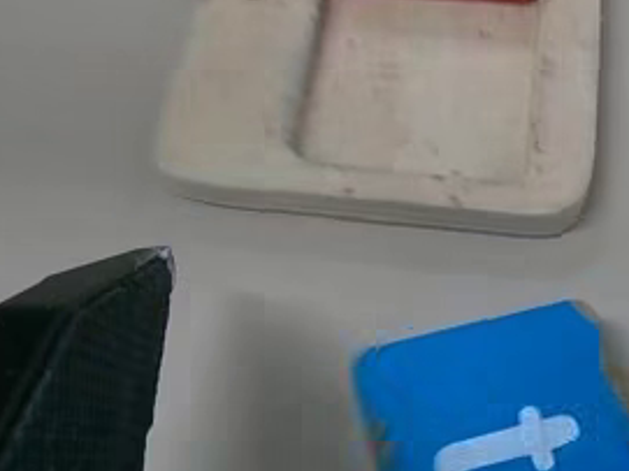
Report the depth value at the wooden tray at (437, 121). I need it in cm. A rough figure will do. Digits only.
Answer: 13
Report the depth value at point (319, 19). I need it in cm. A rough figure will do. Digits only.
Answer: 14
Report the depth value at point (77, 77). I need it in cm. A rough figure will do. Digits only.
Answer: 14
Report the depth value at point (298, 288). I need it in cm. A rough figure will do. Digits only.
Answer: 12
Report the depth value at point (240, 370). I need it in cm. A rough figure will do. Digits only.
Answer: 12
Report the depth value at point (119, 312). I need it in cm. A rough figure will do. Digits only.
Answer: 9
